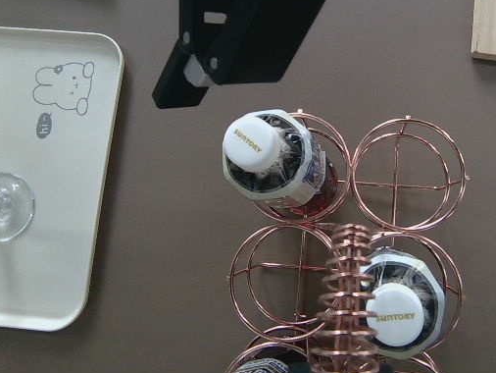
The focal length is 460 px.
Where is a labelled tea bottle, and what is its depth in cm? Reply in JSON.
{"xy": [274, 163], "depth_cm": 26.8}
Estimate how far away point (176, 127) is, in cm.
48.5
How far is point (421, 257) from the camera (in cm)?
45.9
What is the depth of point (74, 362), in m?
0.445
